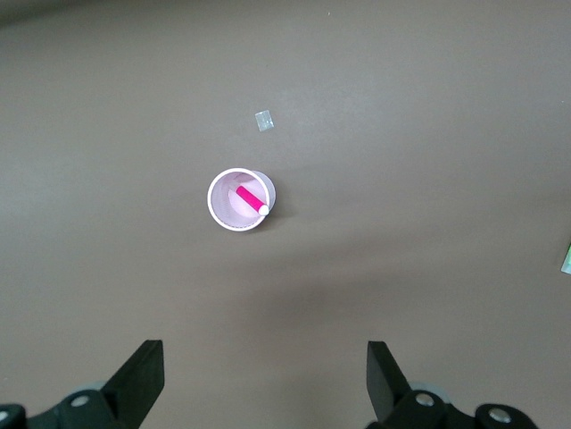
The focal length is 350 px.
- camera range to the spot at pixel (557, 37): 20.4in
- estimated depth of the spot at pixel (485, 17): 20.5in
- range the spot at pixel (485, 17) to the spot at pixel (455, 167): 9.0in
